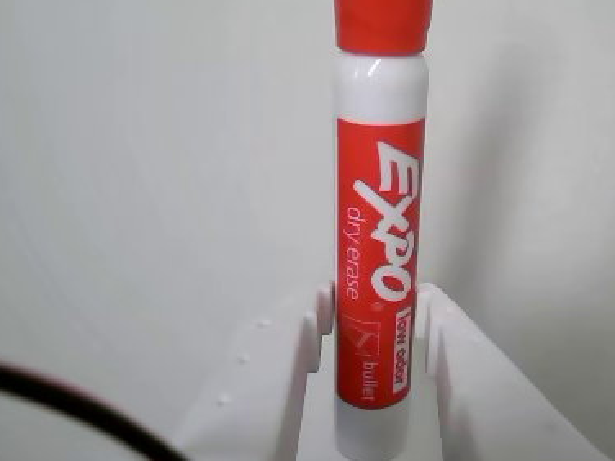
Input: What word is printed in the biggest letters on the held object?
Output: Expo
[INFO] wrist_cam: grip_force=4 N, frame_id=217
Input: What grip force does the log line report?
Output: The log line reports a grip force of 4 N.
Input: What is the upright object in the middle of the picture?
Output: A dry erase marker
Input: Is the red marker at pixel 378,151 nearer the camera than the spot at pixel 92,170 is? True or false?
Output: true
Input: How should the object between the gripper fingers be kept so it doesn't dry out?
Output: With its cap on tight
